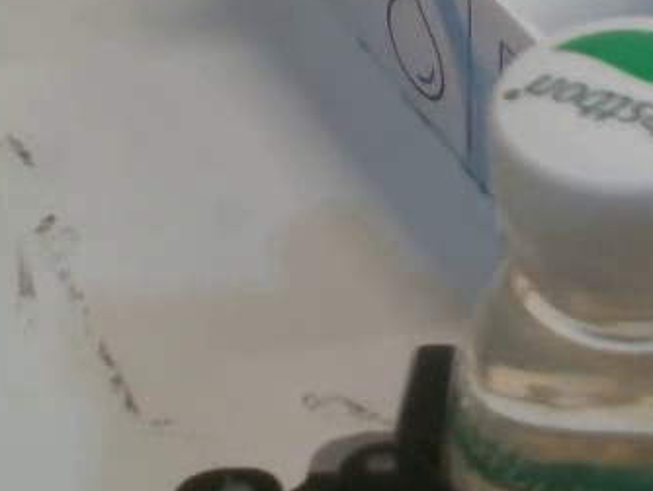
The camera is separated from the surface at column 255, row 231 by 0.37m.
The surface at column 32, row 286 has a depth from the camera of 0.37m.
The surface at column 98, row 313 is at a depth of 0.36m.
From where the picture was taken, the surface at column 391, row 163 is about 0.39m away.
